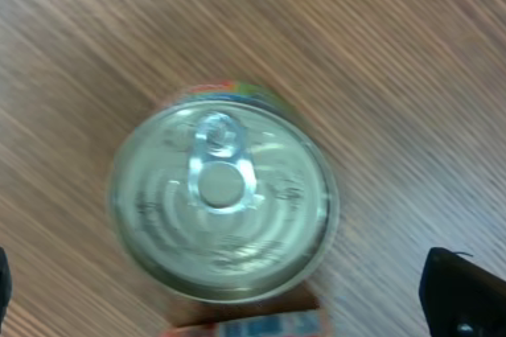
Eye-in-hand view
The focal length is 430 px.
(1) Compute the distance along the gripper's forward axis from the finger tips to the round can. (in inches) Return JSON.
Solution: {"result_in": 1.9}
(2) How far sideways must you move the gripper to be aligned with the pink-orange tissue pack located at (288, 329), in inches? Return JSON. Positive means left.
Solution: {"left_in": -1.2}
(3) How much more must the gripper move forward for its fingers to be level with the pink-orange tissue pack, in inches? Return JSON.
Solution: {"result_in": 2.0}
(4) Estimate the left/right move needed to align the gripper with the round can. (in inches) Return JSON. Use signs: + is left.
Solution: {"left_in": -0.1}
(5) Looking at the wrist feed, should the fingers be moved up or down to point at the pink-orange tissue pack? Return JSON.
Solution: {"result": "down"}
